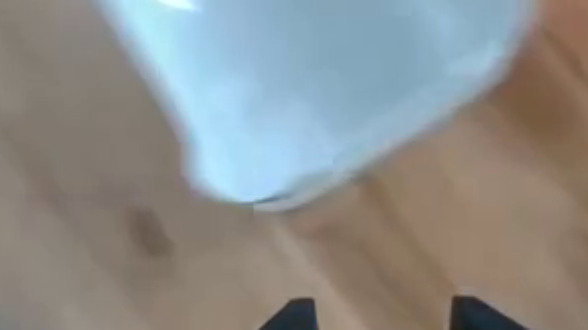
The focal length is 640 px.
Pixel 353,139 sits 0.36 meters from the camera.
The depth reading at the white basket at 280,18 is 0.37 meters.
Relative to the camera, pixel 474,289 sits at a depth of 0.34 meters.
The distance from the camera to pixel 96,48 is 0.39 meters.
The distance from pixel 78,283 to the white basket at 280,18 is 0.19 meters.
